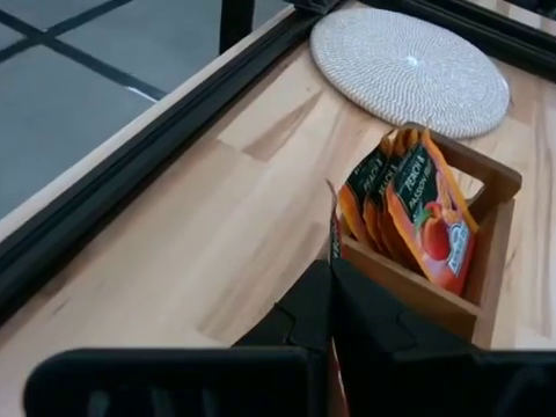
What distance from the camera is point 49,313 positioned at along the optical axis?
0.578ft

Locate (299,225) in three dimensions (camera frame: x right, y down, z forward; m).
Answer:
(0.013, 0.010, 0.228)

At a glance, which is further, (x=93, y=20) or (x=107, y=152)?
(x=93, y=20)

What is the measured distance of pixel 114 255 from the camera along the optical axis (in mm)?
198

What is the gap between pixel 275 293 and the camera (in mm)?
198

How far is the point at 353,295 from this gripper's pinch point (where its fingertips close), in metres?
0.030

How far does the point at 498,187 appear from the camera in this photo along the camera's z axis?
192mm

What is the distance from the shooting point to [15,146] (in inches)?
51.68

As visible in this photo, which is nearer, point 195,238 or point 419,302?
point 419,302

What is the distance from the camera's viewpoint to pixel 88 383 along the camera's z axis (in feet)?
0.118

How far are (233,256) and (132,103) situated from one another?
1501mm

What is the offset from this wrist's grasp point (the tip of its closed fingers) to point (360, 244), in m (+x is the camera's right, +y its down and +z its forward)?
(0.019, -0.005, 0.049)

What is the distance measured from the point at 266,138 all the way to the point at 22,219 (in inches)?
6.03

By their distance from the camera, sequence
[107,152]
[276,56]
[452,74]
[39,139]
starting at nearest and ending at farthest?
1. [107,152]
2. [276,56]
3. [452,74]
4. [39,139]

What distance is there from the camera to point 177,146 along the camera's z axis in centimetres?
24.5

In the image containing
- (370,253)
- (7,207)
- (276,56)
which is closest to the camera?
(370,253)

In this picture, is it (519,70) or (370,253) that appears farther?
(519,70)

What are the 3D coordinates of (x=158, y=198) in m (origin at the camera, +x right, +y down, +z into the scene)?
(-0.070, -0.006, 0.225)

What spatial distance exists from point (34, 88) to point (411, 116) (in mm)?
1642

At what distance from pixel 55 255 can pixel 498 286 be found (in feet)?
0.681

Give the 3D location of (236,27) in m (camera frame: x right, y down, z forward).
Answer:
(-0.042, -0.189, 0.395)

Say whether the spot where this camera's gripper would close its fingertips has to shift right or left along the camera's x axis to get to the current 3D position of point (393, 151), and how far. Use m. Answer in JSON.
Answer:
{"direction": "right", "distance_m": 0.039}

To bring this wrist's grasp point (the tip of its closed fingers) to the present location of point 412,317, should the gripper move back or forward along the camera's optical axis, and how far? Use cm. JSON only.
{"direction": "back", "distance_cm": 4.1}

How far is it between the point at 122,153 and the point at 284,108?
128mm

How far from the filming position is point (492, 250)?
0.574 feet

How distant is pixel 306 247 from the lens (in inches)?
8.63

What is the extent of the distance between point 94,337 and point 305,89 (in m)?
0.237
